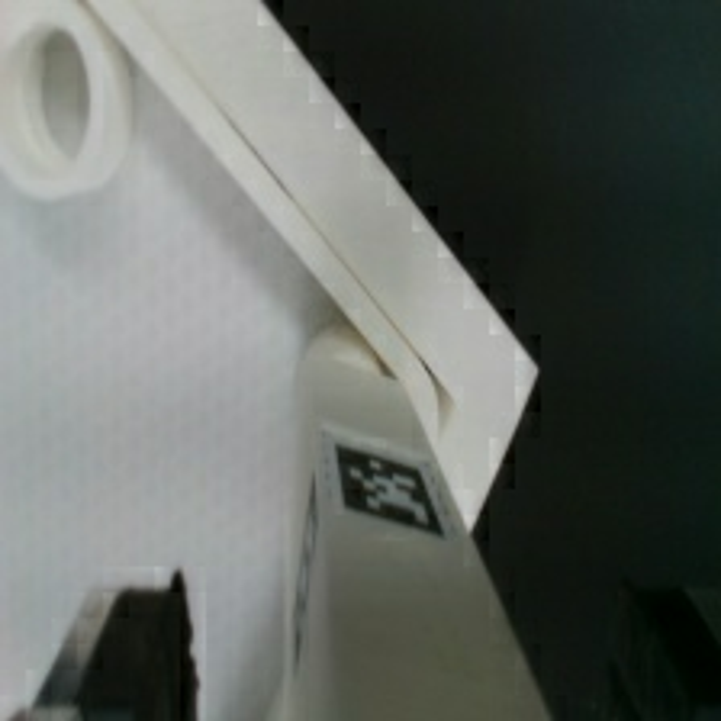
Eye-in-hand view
camera range to the panel at (x=162, y=355) (m): 0.178
lens-to-spot at (x=413, y=445) distance (m): 0.128
distance from camera to the spot at (x=165, y=571) (m): 0.188
the spot at (x=387, y=442) behind the leg at (x=403, y=548) (depth) (m): 0.033
camera depth of the spot at (x=374, y=510) (m): 0.100
the spot at (x=252, y=432) depth estimate (m): 0.185
depth reading for the spot at (x=226, y=593) (m): 0.192
the spot at (x=690, y=188) depth (from camera) (m): 0.195
